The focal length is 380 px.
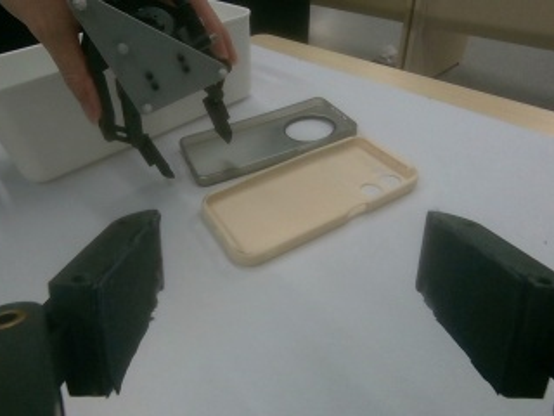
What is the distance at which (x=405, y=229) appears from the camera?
281 mm

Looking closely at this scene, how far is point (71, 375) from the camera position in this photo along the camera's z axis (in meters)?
0.07

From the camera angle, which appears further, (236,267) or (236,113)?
(236,113)

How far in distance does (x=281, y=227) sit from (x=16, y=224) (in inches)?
8.80

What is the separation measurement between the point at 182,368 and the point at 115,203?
0.17 metres

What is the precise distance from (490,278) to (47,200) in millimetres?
353

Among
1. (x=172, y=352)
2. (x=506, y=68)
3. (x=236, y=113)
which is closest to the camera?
(x=172, y=352)

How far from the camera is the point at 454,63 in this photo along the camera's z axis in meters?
2.11

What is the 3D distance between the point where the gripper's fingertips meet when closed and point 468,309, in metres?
0.05

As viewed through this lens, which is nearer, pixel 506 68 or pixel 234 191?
pixel 234 191

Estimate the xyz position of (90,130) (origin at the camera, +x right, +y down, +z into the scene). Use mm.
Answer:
(-174, -72, 342)

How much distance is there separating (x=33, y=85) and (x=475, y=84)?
2.12 m

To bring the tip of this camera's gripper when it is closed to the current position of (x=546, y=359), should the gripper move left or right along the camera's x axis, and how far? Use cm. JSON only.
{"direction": "right", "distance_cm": 4.6}

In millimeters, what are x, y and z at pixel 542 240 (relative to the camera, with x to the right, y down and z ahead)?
(183, 22, 267)

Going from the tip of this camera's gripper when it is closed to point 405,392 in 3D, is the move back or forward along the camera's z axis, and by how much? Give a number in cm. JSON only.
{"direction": "forward", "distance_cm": 8.2}

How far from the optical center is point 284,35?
1447mm

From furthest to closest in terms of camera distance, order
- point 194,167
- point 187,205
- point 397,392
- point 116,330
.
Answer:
point 194,167, point 187,205, point 397,392, point 116,330

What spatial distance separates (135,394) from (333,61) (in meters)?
0.53

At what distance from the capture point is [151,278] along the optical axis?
3.48 inches

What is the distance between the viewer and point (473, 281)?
0.265ft

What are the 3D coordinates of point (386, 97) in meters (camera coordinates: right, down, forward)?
(0.125, -0.126, 0.437)

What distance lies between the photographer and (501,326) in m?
0.07

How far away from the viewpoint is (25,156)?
0.32 m

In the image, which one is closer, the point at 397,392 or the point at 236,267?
the point at 397,392

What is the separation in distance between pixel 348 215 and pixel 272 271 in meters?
0.08

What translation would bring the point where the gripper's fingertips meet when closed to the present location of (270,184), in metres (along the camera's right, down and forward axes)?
(-0.008, -0.027, 0.212)

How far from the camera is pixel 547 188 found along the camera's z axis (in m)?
0.31
